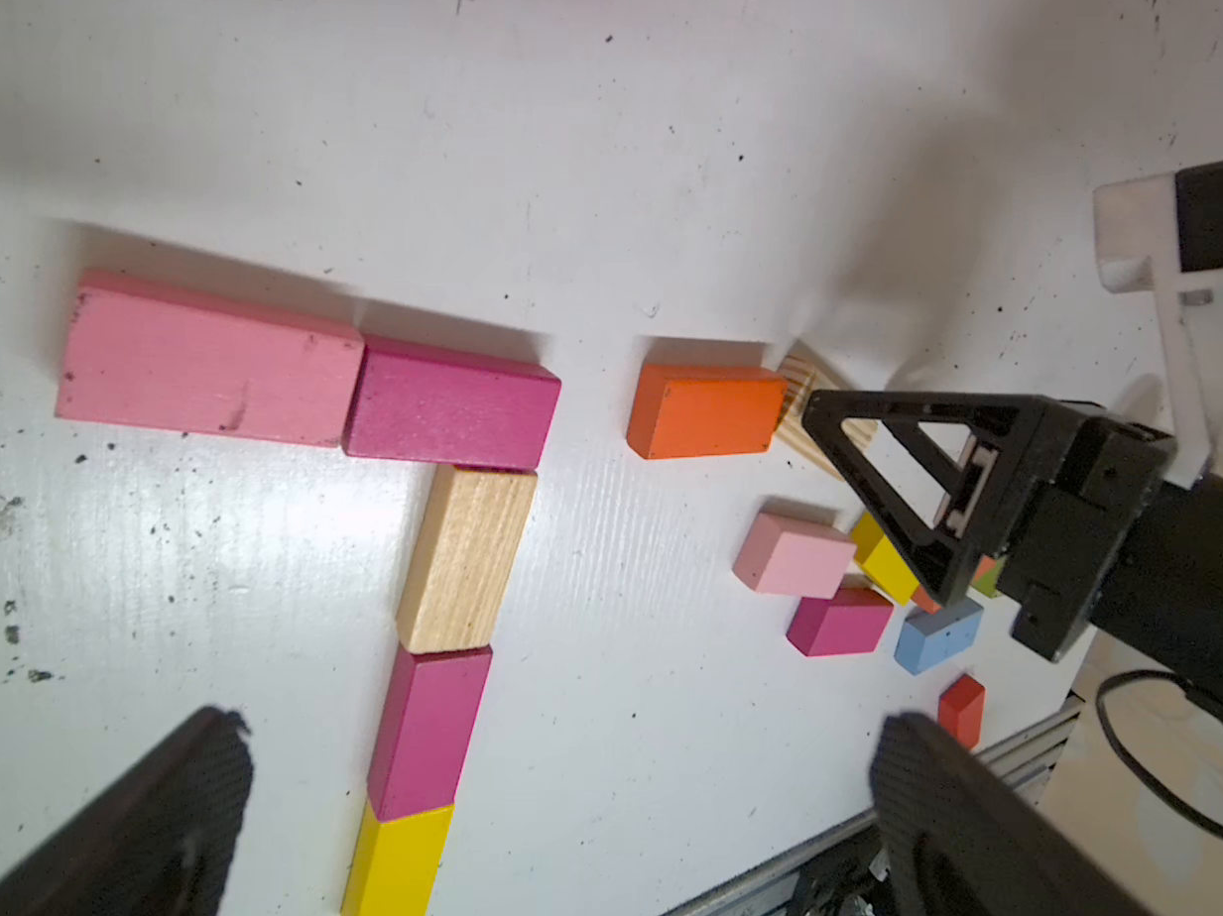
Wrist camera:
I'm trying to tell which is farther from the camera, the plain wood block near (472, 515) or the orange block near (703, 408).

orange block

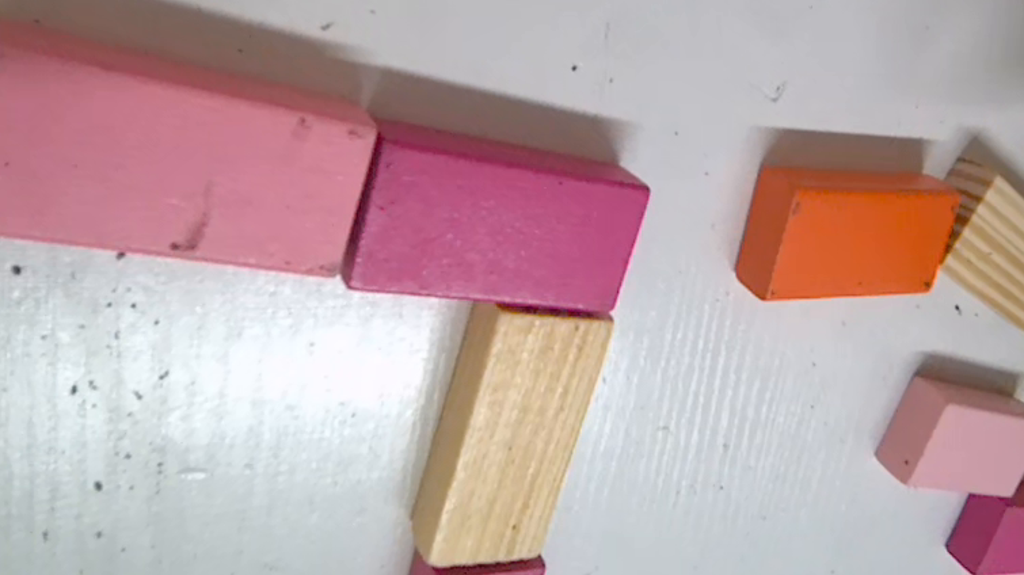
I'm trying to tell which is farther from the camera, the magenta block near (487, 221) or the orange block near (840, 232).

orange block

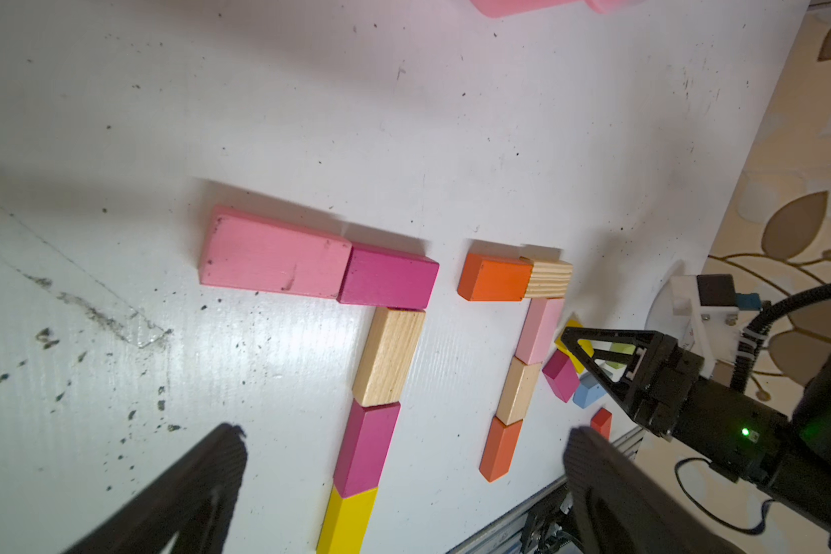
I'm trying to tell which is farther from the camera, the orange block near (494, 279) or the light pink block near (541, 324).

light pink block

